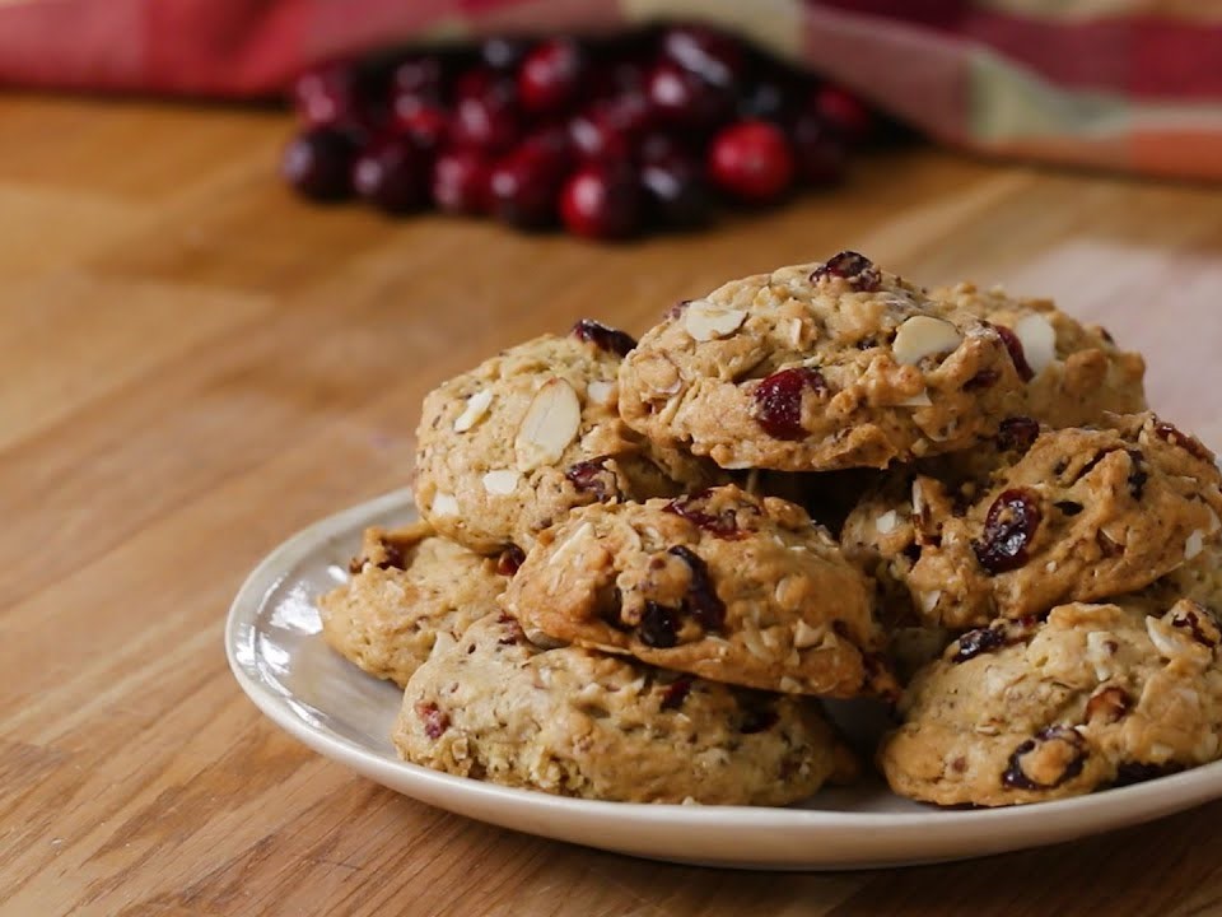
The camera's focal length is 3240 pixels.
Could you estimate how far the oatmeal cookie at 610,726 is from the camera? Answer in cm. 51.3
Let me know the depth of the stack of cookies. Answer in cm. 51.9
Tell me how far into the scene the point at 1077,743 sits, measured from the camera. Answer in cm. 50.8
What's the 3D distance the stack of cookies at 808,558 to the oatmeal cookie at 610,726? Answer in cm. 4.1
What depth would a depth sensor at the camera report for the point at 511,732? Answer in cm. 52.0
